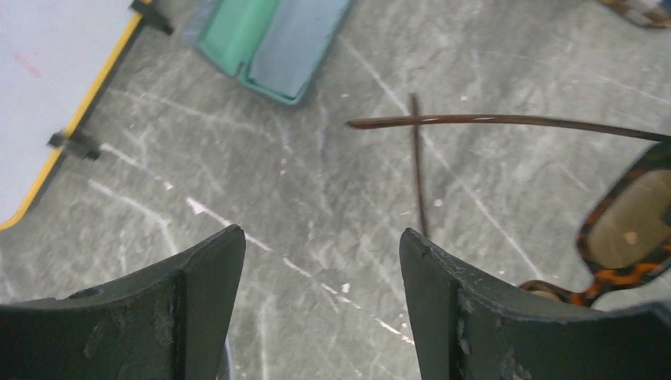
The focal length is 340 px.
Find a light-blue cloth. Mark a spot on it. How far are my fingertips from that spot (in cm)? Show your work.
Where the fingertips would meet: pixel (320, 232), depth ≈ 14.9 cm
Light-blue cloth: pixel (304, 25), depth ≈ 32.4 cm
Ahead = object depth - fingertip depth = 32.4 - 14.9 = 17.5 cm
Right of the fingertips ≈ -2.3 cm
Down from the fingertips ≈ -17.6 cm
Distance = sqrt(ahead^2 + right^2 + down^2) = sqrt(17.5^2 + (-2.3)^2 + (-17.6)^2) = 24.9 cm
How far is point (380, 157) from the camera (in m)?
0.315
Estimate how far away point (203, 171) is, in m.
0.335
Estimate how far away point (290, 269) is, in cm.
31.7
